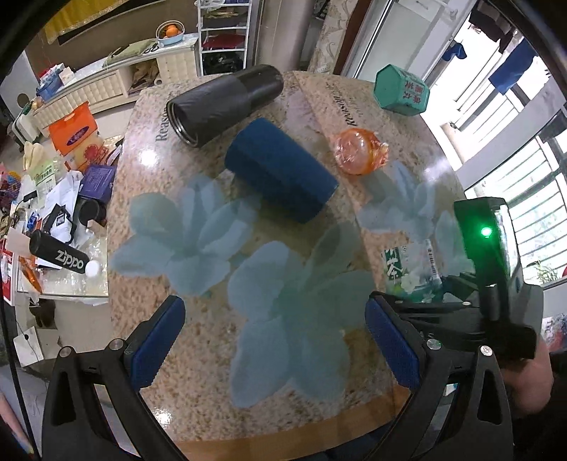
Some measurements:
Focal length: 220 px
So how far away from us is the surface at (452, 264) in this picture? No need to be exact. Approximately 28 centimetres.
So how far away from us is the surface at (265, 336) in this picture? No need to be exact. Approximately 21 centimetres.
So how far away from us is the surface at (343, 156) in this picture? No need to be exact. Approximately 28 centimetres.
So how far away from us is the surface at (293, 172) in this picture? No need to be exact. Approximately 21 centimetres.
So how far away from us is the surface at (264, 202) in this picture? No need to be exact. Approximately 26 centimetres.
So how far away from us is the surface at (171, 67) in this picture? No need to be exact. Approximately 102 centimetres.
